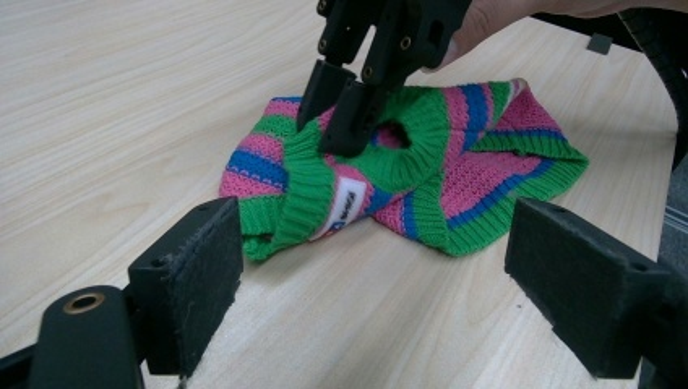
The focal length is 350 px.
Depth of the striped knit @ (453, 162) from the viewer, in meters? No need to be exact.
0.22m.
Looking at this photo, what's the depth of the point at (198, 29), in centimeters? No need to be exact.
33cm.
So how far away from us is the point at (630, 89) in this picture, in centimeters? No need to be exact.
32cm.
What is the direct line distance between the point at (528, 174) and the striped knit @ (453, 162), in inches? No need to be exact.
2in.
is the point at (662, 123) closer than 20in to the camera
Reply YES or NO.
YES.
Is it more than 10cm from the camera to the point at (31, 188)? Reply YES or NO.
YES.
